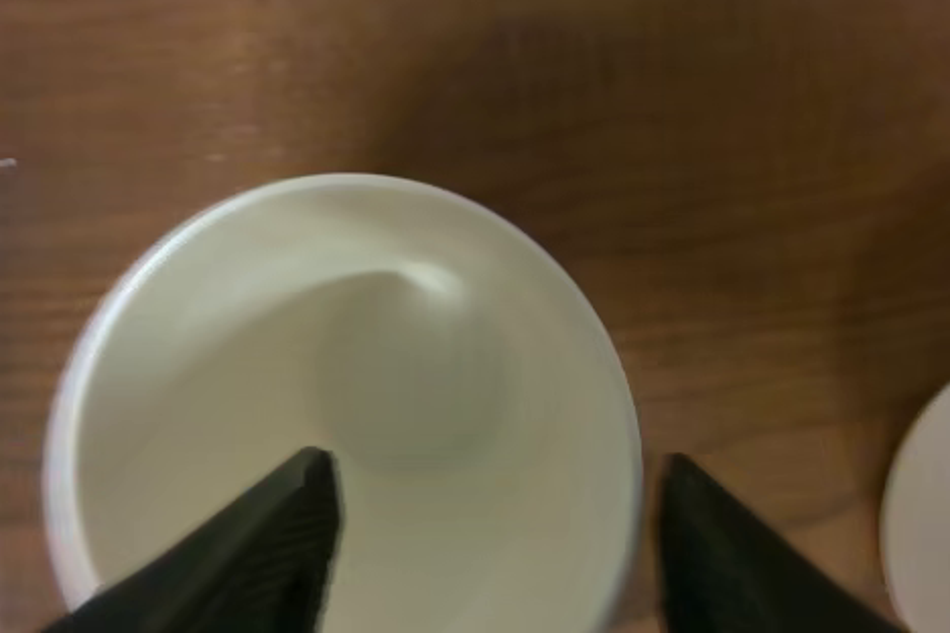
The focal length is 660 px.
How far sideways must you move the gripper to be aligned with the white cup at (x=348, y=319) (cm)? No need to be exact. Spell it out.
Four centimetres to the left
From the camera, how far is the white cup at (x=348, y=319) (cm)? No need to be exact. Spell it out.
Seventeen centimetres
